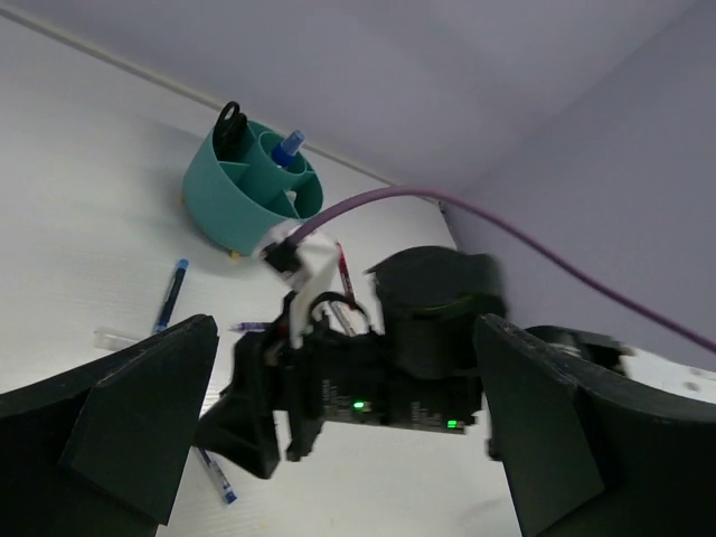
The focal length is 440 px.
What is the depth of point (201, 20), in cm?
57.5
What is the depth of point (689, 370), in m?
0.266
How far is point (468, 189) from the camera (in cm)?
104.5
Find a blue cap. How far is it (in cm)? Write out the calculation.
Location: (284, 151)
Endpoints: (275, 162), (303, 134)
Span in the image = sqrt((303 - 275)^2 + (162 - 134)^2) = 40 px
Physical span: about 4.3 cm
Depth = focal length * physical span / span in the image = 440 * 4.3 / 40 = 47.3 cm
